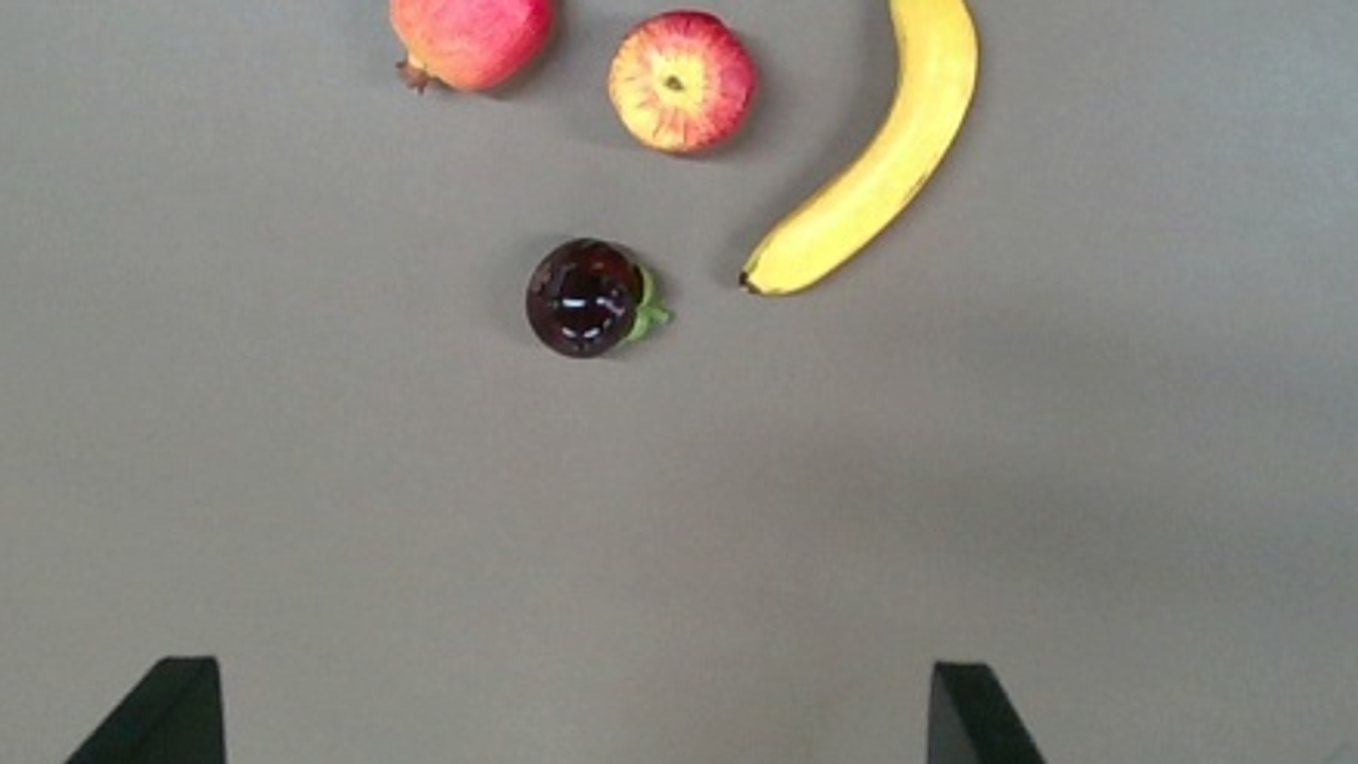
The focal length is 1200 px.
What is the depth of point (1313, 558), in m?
0.646
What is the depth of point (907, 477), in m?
0.657
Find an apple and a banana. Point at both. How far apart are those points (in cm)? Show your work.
Apple: pixel (682, 81), depth ~ 57.4 cm
Banana: pixel (886, 131), depth ~ 60.0 cm
Difference in the image plane ~ 10.5 cm
Depth difference = 60.0 - 57.4 = 2.6 cm
Straight-line distance = sqrt(difference in the image plane**2 + depth difference**2) = sqrt(10.5**2 + 2.6**2) = 10.8 cm
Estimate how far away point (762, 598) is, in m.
0.673
